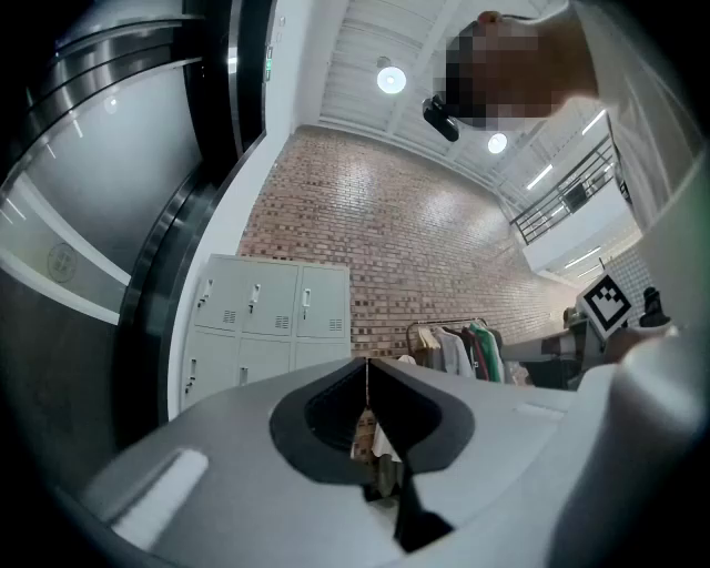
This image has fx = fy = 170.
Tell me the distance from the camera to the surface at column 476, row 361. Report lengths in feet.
Looks like 3.1 feet.
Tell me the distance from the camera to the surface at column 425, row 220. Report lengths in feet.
Looks like 7.0 feet.
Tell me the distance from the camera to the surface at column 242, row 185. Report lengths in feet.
Looks like 4.0 feet.
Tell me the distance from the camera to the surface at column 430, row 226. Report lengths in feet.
Looks like 6.9 feet.
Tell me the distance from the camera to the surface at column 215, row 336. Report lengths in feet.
Looks like 2.2 feet.
